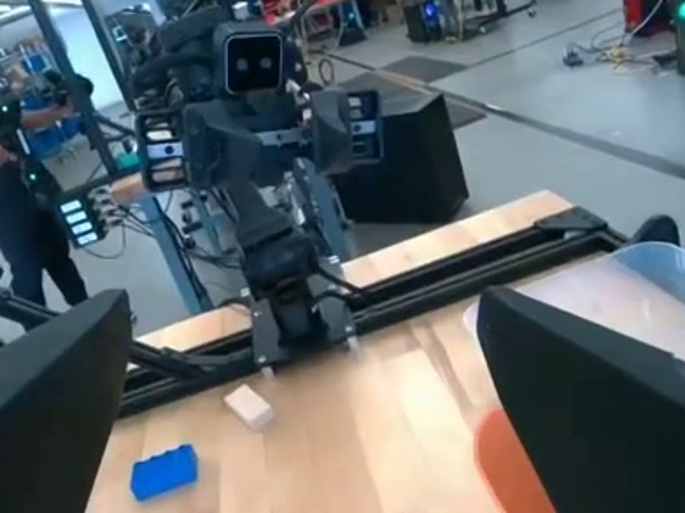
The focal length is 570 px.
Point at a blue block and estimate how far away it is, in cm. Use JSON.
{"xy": [167, 471], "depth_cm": 55.7}
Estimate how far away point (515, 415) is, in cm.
9.5
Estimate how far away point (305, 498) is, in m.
0.488
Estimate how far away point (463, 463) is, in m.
0.463
